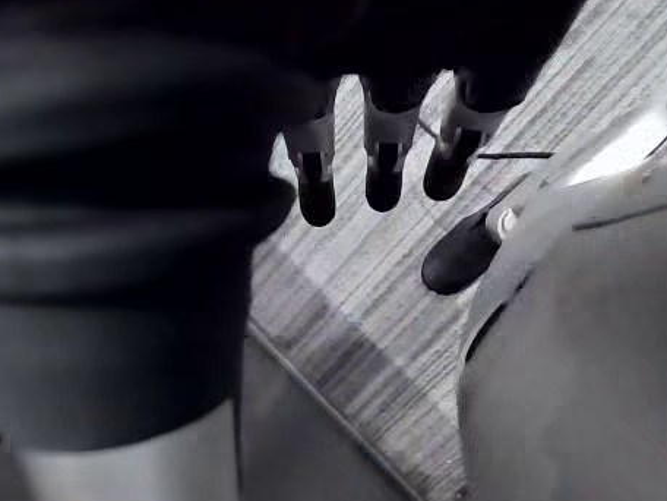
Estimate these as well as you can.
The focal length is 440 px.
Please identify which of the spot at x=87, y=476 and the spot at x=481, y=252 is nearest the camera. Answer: spot at x=87, y=476
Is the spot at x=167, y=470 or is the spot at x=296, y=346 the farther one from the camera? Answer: spot at x=296, y=346
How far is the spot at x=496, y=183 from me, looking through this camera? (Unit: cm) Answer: 57.0
